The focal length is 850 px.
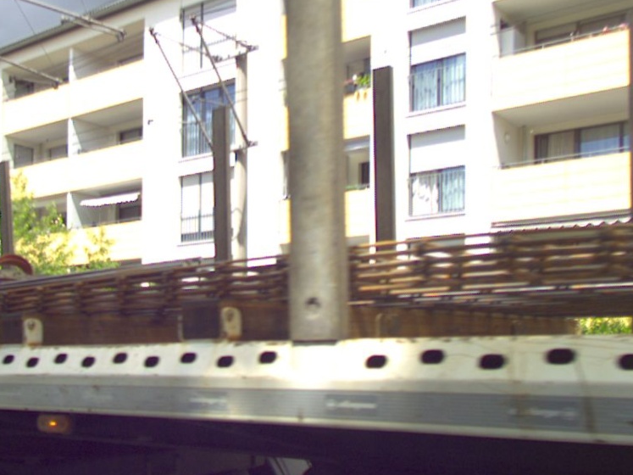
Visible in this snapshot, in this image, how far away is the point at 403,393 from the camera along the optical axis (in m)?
1.58

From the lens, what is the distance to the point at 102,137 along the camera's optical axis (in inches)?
79.2

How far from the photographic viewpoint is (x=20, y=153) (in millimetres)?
1790

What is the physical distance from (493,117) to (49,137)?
101 centimetres

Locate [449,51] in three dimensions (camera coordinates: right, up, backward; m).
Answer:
(0.19, 0.26, -1.34)

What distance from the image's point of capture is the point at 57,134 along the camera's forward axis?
6.55 feet

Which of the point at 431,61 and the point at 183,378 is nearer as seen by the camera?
the point at 431,61

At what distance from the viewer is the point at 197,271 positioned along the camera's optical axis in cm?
178

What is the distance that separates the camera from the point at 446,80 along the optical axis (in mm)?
1349

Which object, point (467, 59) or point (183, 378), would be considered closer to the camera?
point (467, 59)

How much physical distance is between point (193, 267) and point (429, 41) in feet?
2.02

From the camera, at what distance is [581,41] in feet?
4.40

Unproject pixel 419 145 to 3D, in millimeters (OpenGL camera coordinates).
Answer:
(147, 129, -1323)

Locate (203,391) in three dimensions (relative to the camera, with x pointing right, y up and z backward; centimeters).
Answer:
(-28, -37, -209)

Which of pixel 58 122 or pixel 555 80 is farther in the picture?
pixel 58 122

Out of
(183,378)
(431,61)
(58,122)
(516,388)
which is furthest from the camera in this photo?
(58,122)

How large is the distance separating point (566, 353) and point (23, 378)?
1.51 metres

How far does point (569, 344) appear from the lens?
1.26m

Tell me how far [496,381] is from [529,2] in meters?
0.56

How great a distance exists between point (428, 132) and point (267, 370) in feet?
1.96

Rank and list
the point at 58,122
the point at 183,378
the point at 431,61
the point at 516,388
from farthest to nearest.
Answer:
the point at 58,122, the point at 183,378, the point at 431,61, the point at 516,388

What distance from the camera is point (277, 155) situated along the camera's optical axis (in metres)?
4.55

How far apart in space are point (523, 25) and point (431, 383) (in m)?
0.59
